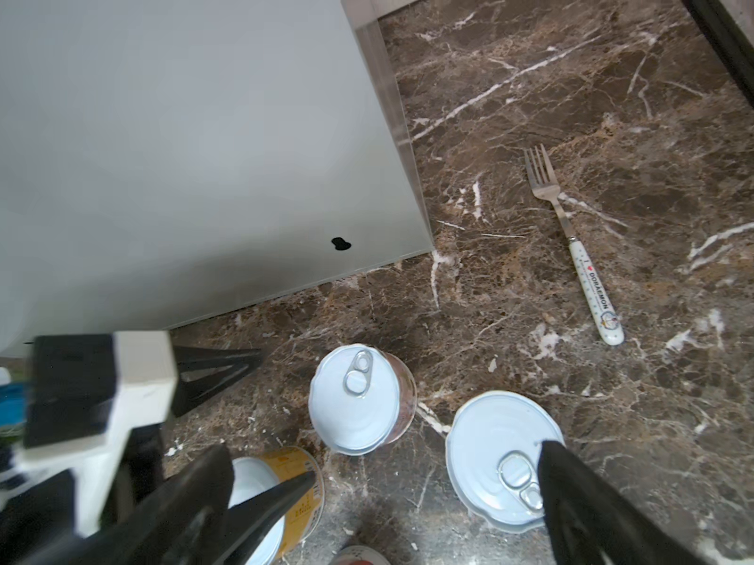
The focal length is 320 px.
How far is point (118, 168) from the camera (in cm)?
16.4
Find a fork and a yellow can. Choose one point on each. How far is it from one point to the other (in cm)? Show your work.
Fork: pixel (569, 234), depth ≈ 27.2 cm
Yellow can: pixel (304, 516), depth ≈ 26.3 cm
Offset in the image plane ≈ 31.5 cm
Depth offset = 27.2 - 26.3 = 0.9 cm
Total distance = sqrt(offset in the image plane^2 + depth offset^2) = sqrt(31.5^2 + 0.9^2) = 31.5 cm
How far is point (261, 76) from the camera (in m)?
0.134
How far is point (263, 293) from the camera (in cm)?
34.4
